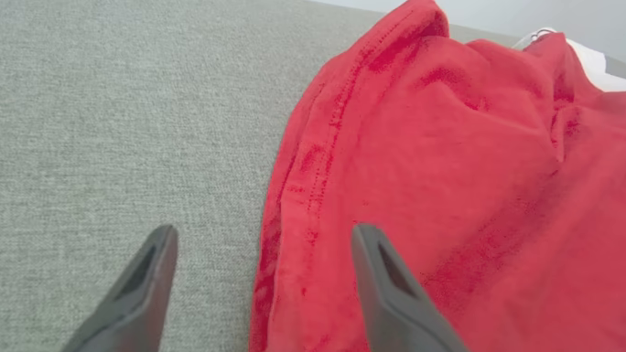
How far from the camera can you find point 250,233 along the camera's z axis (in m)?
0.179

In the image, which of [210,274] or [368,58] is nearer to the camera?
[210,274]

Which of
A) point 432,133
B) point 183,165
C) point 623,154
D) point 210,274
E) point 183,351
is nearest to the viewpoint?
point 183,351

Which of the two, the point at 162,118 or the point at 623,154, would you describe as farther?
the point at 623,154

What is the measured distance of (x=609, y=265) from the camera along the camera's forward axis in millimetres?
241

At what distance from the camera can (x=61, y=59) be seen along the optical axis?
226mm

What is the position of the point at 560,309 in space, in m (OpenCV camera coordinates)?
(0.113, 0.061, 0.208)

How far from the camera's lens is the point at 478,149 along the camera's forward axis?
21.8 cm

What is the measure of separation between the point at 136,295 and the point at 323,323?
0.257ft

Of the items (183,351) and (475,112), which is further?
(475,112)

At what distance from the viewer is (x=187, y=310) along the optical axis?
5.78 inches

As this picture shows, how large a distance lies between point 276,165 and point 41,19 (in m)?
0.172

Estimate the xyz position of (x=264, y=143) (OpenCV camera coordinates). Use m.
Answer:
(-0.024, -0.016, 0.224)

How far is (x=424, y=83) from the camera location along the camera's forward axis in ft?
0.816

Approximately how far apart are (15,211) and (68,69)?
0.098m

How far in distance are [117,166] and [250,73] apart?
0.381ft

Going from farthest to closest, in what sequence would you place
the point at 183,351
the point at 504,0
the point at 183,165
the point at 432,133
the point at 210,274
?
the point at 504,0, the point at 432,133, the point at 183,165, the point at 210,274, the point at 183,351

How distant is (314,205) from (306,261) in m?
0.034

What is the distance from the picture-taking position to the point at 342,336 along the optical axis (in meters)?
0.145

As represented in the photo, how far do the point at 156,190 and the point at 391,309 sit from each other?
0.417 feet

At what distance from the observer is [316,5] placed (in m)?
0.417

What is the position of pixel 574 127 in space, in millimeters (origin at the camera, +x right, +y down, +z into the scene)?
(171, -31, 314)

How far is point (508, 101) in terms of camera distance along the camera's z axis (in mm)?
259
